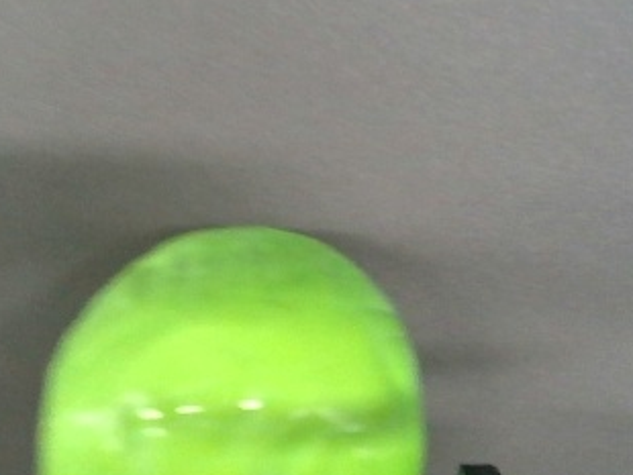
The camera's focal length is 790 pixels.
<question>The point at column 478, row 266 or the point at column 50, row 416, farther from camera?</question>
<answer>The point at column 478, row 266</answer>
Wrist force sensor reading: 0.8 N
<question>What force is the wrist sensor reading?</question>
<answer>The wrist force sensor reads 0.8 N.</answer>
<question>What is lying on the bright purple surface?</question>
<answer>The surface is grey, not purple</answer>
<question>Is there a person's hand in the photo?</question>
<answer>No, there isn't</answer>
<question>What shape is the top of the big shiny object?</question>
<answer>Rounded, like a dome</answer>
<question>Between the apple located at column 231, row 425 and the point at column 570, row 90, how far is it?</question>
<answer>Around 106 mm</answer>
